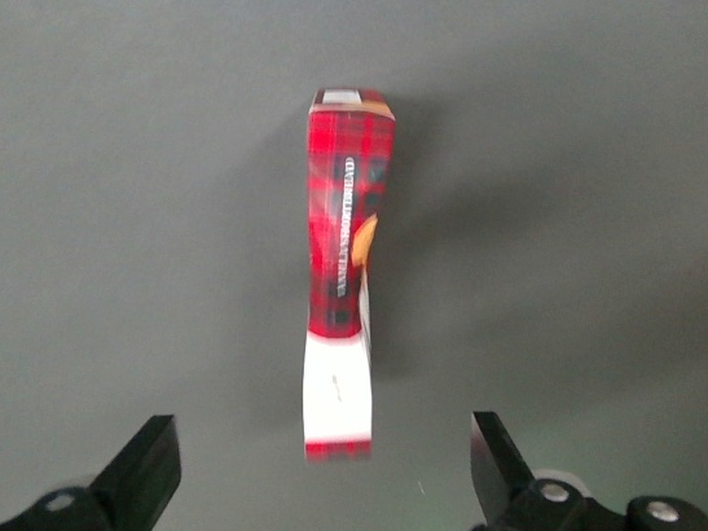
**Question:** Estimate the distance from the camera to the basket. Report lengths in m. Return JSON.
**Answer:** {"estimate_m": null}

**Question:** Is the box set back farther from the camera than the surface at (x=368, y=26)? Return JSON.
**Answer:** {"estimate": false}

